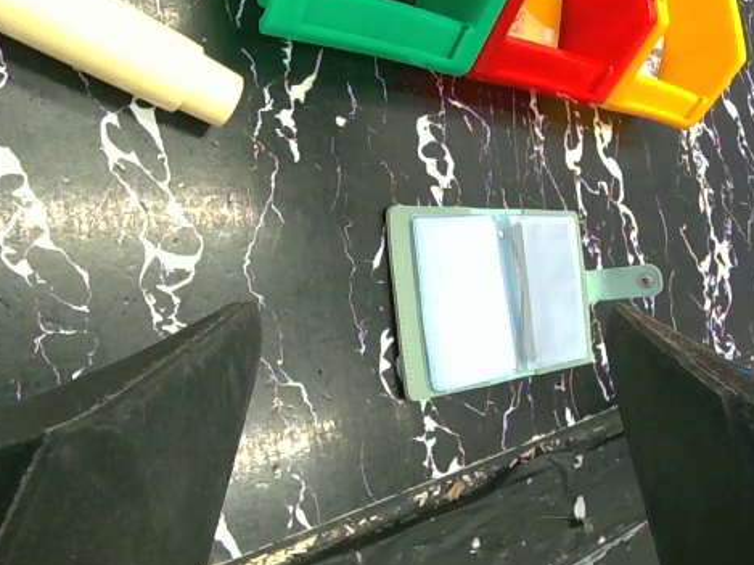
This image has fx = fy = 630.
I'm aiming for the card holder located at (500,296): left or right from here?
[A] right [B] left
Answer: A
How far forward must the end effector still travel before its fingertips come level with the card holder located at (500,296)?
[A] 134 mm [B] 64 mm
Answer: A
